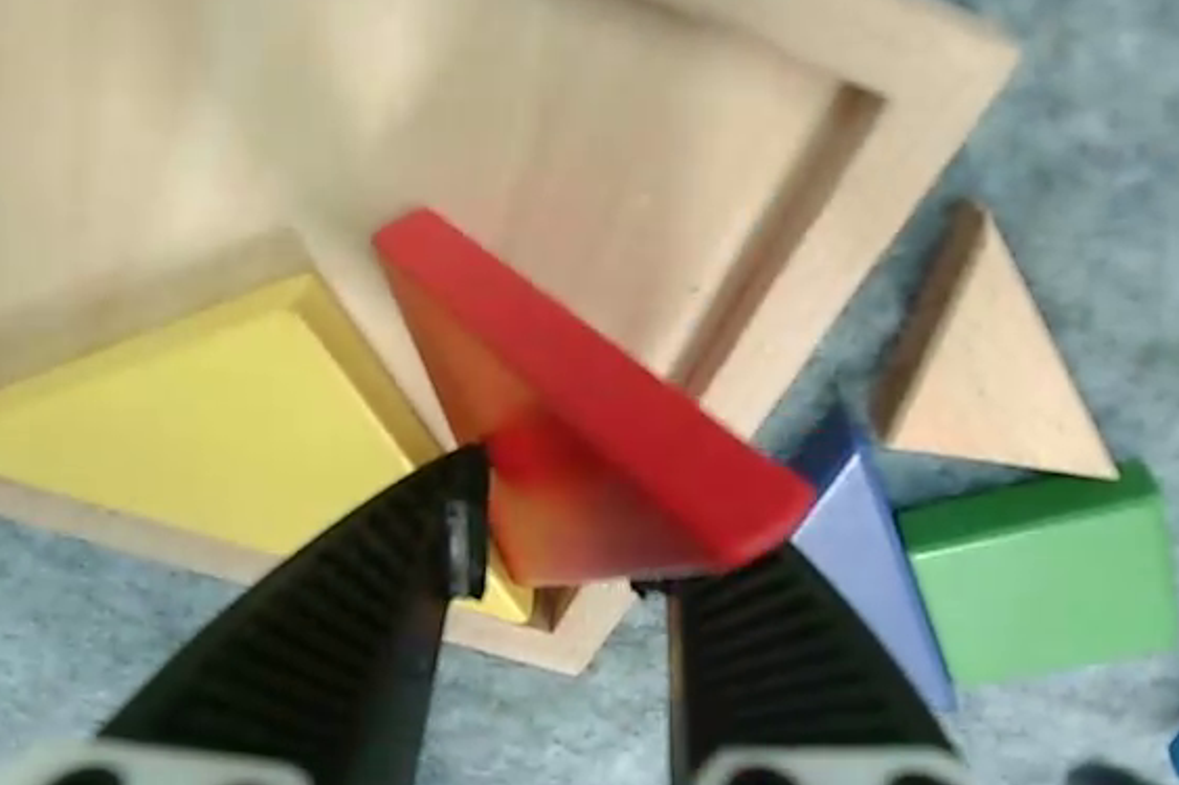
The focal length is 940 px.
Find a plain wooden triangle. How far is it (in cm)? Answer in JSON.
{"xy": [993, 373], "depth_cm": 11.9}
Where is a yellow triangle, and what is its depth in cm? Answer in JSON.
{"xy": [179, 417], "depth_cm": 13.1}
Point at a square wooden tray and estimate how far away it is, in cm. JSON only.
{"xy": [909, 49], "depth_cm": 9.7}
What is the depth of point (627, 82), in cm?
10.9
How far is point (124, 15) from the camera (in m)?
0.107
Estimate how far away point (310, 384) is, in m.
0.126
